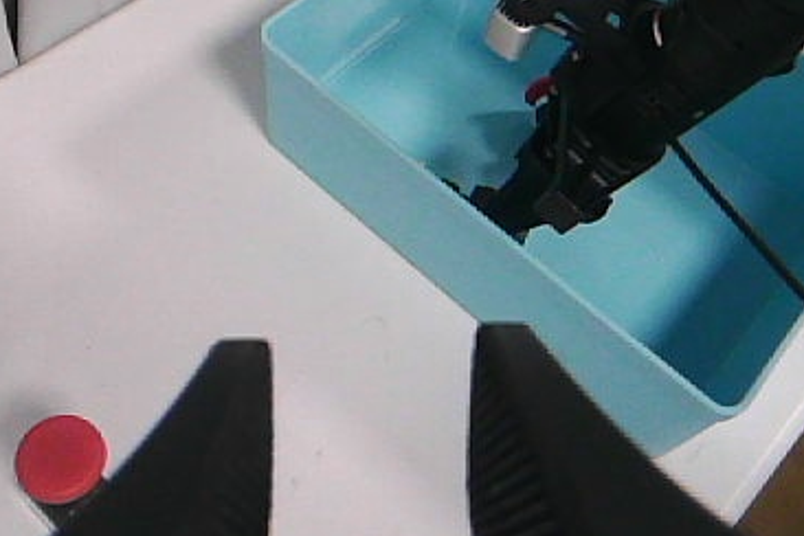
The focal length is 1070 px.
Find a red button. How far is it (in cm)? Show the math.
Location: (60, 458)
Edge pixels: (16, 460), (106, 460)
Size in the image = 106 - 16 = 90 px
Physical size: about 3.8 cm
Distance from the camera = focal length * physical size / size in the image = 1070 * 3.8 / 90 = 45.2 cm
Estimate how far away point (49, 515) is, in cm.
50.5
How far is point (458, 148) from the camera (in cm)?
69.5
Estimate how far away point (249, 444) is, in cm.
9.8
